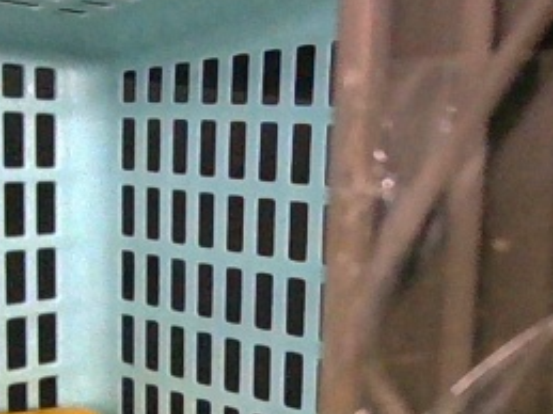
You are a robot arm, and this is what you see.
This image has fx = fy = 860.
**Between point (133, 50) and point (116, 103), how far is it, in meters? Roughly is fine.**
0.03 meters.

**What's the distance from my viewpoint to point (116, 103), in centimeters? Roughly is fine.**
35 centimeters.

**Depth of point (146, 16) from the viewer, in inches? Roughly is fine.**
12 inches.

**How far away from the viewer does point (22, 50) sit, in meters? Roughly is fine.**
0.33 meters.

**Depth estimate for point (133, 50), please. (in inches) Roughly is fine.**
13 inches.

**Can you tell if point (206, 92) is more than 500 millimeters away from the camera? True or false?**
False.

